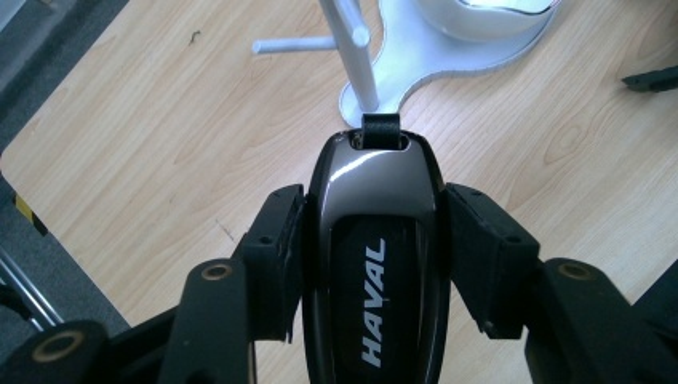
[request] How far is the glossy black key fob at (376, 264) from where the picture was taken?
[reply] 0.094 metres
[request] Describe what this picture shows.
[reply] A black gripper holds a glossy key fob marked HAVAL above a light wood-grain table, with a pale stand just beyond it.
[request] Out of the spot at pixel (162, 205) and the spot at pixel (50, 248), which is closer in?
[reply] The spot at pixel (162, 205)
[request] Need depth of the spot at pixel (277, 282) from the camera.
[reply] 0.073 metres
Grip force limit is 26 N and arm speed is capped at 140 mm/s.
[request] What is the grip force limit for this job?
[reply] 26 N
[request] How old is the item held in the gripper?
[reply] Can't tell from the photo.
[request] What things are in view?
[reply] A black key fob held by black gripper fingers, a pale stand with pegs, and a light wood table.
